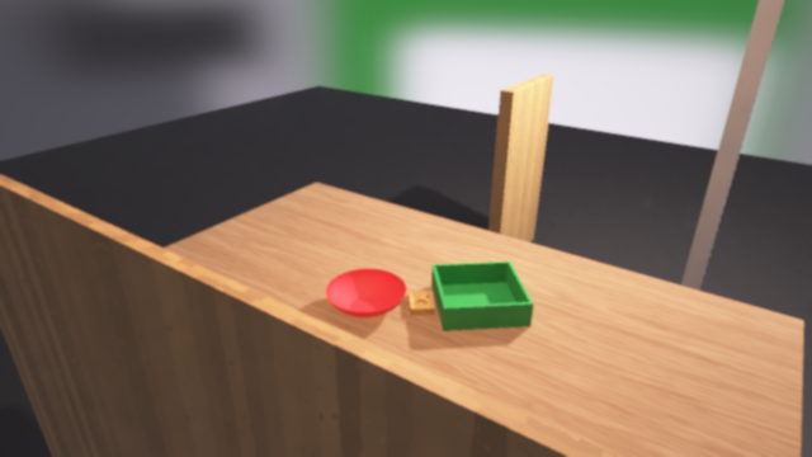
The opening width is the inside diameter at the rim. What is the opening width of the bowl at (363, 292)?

about 16 cm

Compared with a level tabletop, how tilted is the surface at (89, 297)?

about 90 deg

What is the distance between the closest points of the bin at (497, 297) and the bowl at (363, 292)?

about 6 cm

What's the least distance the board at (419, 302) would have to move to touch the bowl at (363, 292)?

about 2 cm

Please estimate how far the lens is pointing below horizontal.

about 26 deg

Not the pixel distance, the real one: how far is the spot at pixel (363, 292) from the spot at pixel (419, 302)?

about 13 cm

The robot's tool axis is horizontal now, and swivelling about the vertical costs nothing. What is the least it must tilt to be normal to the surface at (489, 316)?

about 0 deg

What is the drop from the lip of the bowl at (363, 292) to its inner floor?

about 5 cm

